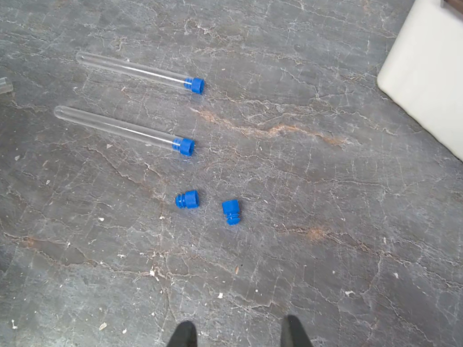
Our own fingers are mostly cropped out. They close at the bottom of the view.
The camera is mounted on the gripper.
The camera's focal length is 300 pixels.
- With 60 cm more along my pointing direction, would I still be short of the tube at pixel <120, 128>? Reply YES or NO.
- NO
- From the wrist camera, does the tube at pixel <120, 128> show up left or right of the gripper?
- left
